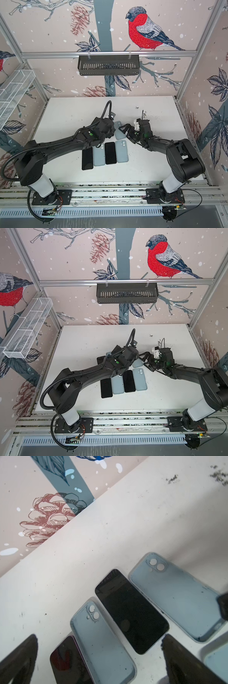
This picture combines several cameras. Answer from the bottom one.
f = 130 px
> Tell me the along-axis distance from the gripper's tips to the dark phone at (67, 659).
9.3 cm.
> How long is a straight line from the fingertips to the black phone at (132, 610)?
16.5 cm.
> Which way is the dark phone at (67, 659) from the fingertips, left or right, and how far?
Left 6.1 cm.
